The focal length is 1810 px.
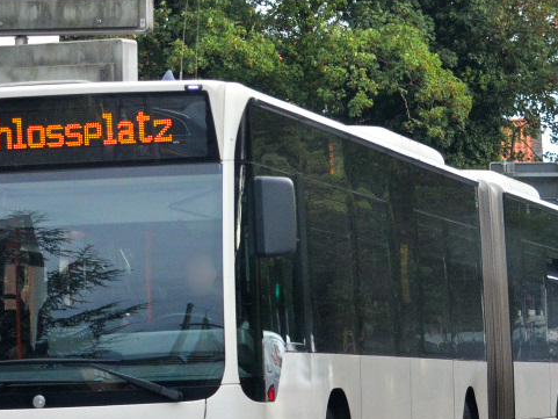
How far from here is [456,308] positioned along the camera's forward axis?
16.3 metres

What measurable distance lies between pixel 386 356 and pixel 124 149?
3.64 meters

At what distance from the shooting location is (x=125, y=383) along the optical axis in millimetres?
10795

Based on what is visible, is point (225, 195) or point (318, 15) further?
point (318, 15)

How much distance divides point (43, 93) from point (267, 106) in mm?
1451

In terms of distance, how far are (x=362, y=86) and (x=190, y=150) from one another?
77.0 feet

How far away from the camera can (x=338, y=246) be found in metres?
13.0

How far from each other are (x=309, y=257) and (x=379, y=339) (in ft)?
6.08

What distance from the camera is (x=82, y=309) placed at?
10.8 meters

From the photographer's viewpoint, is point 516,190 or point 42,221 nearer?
point 42,221

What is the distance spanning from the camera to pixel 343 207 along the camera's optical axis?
13.2 meters

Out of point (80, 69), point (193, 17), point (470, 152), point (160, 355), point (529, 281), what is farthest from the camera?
point (470, 152)

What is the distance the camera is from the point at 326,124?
12983 mm

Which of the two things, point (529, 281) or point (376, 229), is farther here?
point (529, 281)

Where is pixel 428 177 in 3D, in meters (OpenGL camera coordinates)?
(1.30, 0.28, -15.86)

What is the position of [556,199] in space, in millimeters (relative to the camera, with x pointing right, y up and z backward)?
(4901, 180, -32351)

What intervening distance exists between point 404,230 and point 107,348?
4.51 meters

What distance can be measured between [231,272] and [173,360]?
636 millimetres

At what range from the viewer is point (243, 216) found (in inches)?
434

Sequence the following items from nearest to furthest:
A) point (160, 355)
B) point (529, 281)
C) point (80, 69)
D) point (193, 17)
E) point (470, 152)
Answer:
point (160, 355)
point (80, 69)
point (529, 281)
point (193, 17)
point (470, 152)

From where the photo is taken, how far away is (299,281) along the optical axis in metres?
12.0

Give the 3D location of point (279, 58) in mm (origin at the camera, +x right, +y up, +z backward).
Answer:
(-4, 2754, -33166)

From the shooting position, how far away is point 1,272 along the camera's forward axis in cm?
1101
